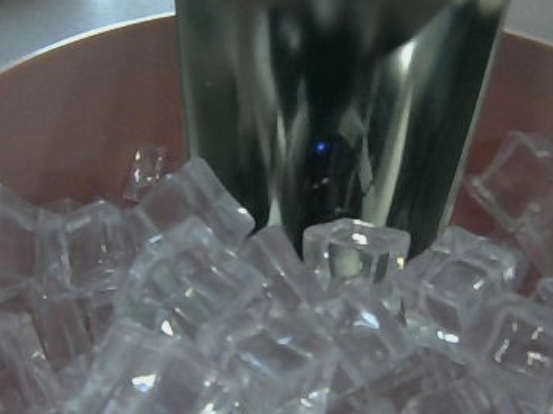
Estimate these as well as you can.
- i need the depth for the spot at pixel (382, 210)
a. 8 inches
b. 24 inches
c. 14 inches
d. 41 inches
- a.
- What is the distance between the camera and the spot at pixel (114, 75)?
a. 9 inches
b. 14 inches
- a.
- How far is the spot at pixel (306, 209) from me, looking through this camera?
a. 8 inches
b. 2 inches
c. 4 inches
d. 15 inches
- a.
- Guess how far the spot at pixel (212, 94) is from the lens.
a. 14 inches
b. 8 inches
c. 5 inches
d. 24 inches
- b.
